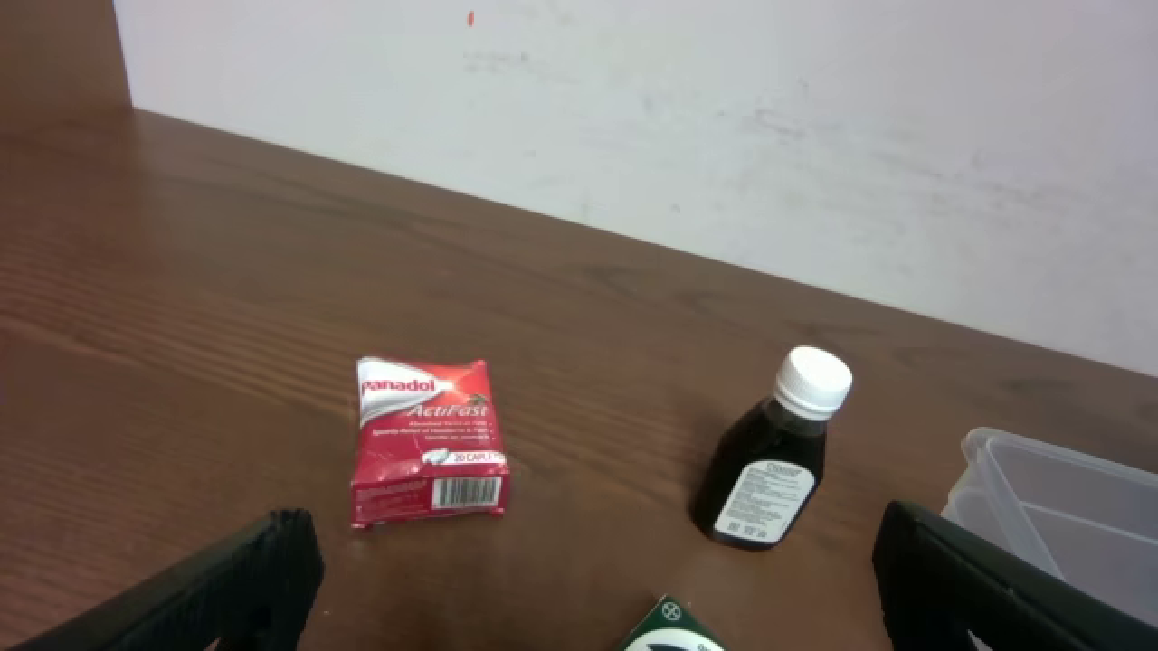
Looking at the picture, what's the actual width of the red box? 0.065 m.
